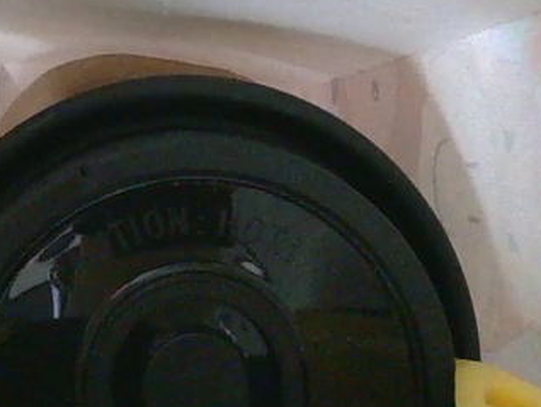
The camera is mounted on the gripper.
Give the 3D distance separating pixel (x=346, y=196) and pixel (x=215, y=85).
2.2 centimetres
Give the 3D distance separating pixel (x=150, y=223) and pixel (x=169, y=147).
0.9 centimetres
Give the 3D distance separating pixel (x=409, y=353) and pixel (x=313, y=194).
2.2 centimetres
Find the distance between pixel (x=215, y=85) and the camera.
8.6 centimetres
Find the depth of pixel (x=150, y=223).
7.8 centimetres
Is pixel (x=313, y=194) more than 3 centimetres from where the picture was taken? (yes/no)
yes
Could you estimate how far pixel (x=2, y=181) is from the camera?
8.4 centimetres
